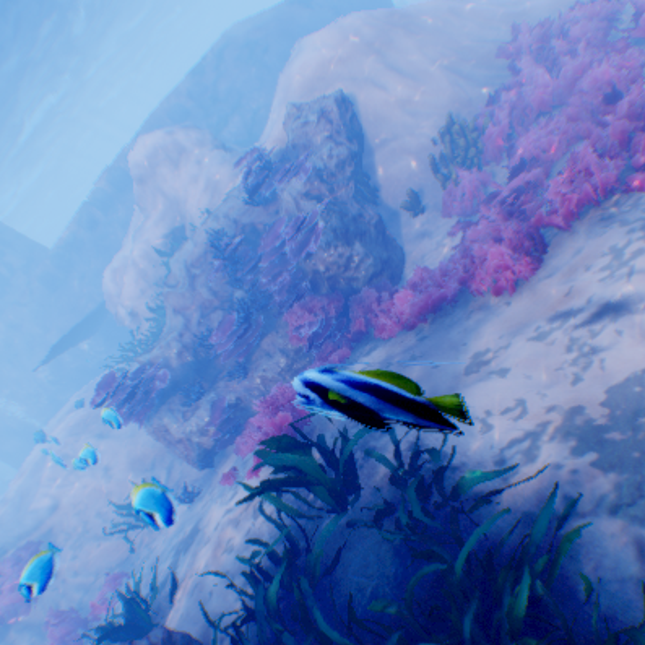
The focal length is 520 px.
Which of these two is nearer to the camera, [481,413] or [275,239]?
[481,413]

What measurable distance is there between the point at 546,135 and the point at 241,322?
22.0 ft

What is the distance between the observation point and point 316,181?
11800 mm

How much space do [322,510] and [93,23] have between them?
3627cm

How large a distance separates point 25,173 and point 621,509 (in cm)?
4987

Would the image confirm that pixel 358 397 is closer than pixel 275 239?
Yes

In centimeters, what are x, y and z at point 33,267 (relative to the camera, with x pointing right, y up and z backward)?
(-1542, 270, -2853)

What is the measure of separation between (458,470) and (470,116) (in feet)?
33.4

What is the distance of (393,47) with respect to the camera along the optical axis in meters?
13.7

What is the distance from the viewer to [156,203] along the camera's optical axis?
19075mm

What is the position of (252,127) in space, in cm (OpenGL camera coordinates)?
(-301, 812, -2383)

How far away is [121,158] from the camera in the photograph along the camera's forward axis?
25346mm

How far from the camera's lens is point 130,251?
19.2m

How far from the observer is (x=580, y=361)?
5284 mm

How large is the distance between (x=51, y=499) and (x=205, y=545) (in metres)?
9.20

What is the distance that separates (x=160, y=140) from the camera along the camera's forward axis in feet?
61.7

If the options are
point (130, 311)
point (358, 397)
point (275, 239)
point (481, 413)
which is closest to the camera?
point (358, 397)

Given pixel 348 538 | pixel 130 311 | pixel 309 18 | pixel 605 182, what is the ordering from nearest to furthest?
pixel 348 538, pixel 605 182, pixel 130 311, pixel 309 18

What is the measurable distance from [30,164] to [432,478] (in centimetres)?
4789

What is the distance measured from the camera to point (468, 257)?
750cm

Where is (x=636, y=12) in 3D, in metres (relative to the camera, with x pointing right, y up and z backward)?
(5.86, 5.67, -10.63)

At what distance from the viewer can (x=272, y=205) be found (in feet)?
43.6

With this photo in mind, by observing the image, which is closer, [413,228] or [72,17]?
[413,228]
